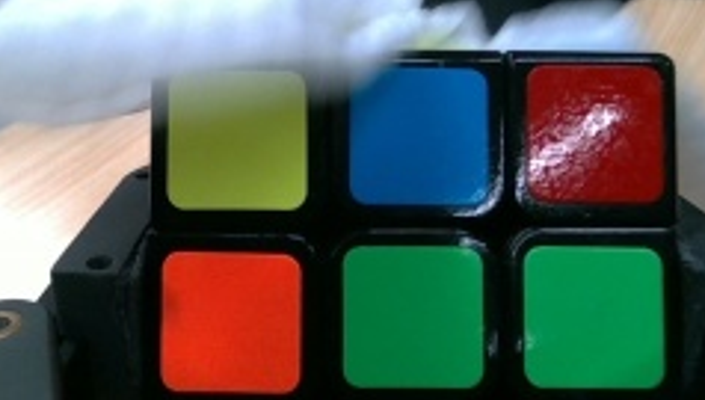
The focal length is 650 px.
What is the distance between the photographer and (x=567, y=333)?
7.2 centimetres

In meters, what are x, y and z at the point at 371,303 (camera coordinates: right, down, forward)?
(0.002, 0.012, 0.072)

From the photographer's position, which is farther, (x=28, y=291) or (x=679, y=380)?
(x=28, y=291)

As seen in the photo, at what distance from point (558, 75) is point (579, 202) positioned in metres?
0.014

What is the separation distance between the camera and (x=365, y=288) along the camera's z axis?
7.2cm

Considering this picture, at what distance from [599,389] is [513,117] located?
3.1 centimetres

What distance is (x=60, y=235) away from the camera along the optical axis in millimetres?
353

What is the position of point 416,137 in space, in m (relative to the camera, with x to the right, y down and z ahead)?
(0.007, -0.007, 0.073)

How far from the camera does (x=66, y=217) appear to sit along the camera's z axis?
14.45 inches

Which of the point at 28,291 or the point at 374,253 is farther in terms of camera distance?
the point at 28,291

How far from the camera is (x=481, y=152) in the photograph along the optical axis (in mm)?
73

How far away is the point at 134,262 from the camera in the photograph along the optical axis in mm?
73

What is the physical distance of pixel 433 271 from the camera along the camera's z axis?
72 mm

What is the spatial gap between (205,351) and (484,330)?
0.102ft

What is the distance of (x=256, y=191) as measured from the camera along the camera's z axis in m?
0.073
